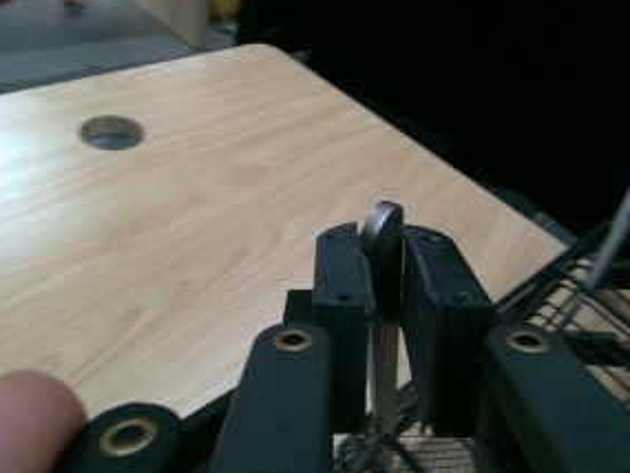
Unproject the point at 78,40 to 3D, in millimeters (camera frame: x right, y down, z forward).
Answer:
(-852, -707, 1770)

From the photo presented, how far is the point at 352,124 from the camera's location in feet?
1.611

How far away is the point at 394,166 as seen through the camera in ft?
1.492

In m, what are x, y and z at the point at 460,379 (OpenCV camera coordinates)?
(0.024, 0.024, 0.078)

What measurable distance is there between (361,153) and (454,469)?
11.37 inches

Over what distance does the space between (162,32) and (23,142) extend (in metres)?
1.791

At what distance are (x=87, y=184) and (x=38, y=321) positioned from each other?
0.119m

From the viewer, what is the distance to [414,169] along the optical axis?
1.509 ft

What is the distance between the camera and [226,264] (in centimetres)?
33.1

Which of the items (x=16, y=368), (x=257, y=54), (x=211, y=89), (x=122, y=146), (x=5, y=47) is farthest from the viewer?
(x=5, y=47)

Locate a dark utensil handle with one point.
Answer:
(381, 239)

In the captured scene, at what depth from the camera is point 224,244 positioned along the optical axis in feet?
1.127

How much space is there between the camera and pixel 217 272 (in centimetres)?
32.4

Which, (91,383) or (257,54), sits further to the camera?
(257,54)

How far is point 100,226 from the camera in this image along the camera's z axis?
331 millimetres

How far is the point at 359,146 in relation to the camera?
466mm

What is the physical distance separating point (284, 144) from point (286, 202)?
0.079m

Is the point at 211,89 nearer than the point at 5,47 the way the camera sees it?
Yes
